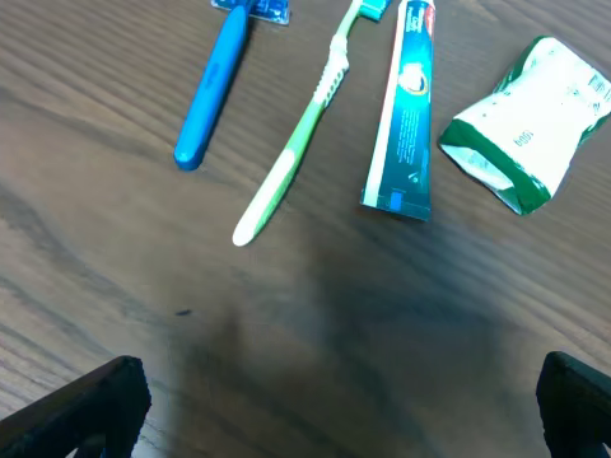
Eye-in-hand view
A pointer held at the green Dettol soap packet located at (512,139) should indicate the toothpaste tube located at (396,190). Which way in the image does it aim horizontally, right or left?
left
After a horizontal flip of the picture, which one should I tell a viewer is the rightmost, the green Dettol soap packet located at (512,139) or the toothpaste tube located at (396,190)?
the toothpaste tube
